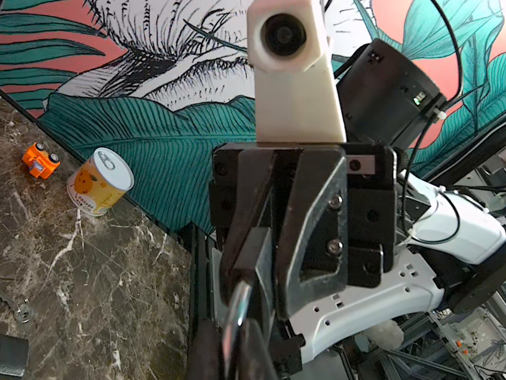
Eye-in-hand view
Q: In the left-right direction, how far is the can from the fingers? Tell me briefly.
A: About 17.5cm left, I think.
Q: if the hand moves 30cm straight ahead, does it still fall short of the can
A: yep
